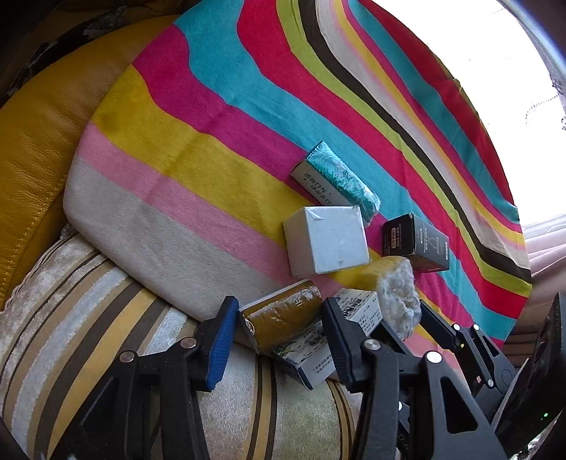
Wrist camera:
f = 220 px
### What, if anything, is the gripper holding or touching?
The gripper has a shiny gold-brown packet between its black fingers.

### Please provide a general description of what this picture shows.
A black robotic gripper is reaching into a group of small boxes and packets lying on colourful striped fabric.

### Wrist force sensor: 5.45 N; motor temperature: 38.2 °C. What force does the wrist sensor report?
5.45 N

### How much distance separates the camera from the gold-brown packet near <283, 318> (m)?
The distance from the camera to the gold-brown packet near <283, 318> comes out to 0.105 m.

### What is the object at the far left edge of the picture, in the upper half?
It is a mustard-yellow, leather-like padded surface with a visible seam.

